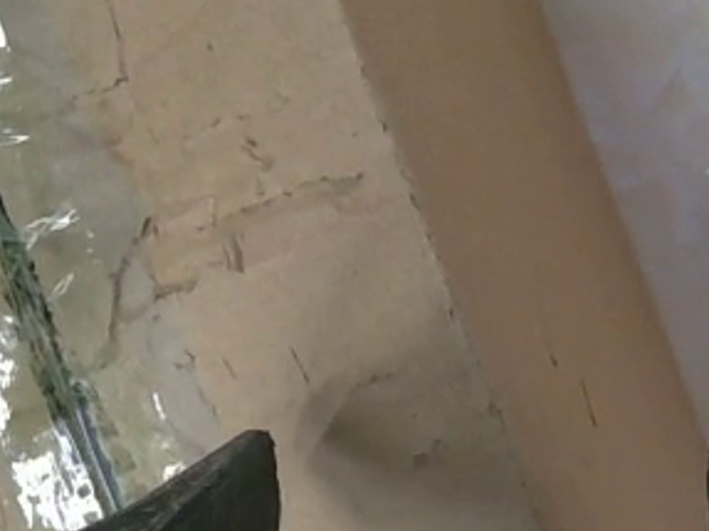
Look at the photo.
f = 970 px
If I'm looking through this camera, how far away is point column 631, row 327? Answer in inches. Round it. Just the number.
8

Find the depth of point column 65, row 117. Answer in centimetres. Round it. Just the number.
17

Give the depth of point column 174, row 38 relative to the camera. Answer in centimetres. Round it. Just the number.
15

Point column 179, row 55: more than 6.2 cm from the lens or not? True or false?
True.

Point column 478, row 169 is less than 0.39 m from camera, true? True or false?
True.

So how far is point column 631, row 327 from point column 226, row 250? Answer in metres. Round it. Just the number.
0.09

